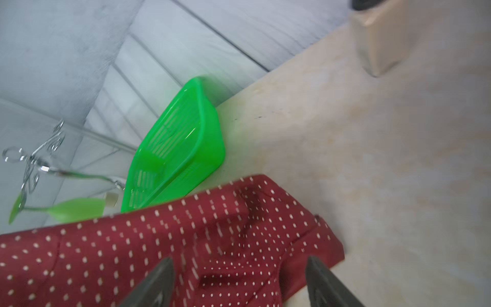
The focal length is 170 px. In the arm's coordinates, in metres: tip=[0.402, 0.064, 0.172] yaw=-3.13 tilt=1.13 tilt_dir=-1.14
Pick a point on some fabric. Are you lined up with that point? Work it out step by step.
Fabric: at (237, 234)
Going straight down, the gripper lands at: (331, 260)
Gap right in the image ≈ -0.057 m
Gap up in the image ≈ 0.020 m
Image right, in the arm's axes = (cos(yaw), sin(yaw)) = (cos(-3.13), sin(-3.13)) = (-1.000, -0.012)
Image up, in the arm's axes = (-sin(yaw), cos(yaw)) = (0.012, -1.000)
Move = gap right * image right + gap up * image up = -0.057 * (-1.000, -0.012) + 0.020 * (0.012, -1.000) = (0.057, -0.019) m
Target = tip + move = (0.402, 0.064) + (0.057, -0.019) = (0.459, 0.045) m
Length of the move = sqrt(0.057^2 + (-0.019)^2) = 0.060 m
Lined up (within 0.02 m)? 0.060 >= 0.02, so no
